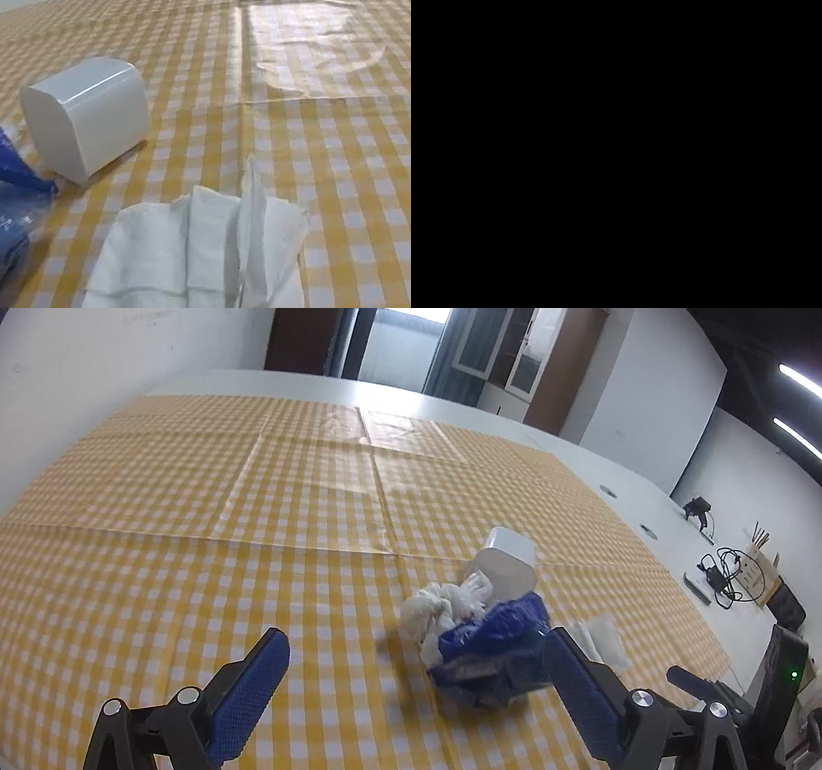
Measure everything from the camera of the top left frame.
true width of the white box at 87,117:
0.079 m.
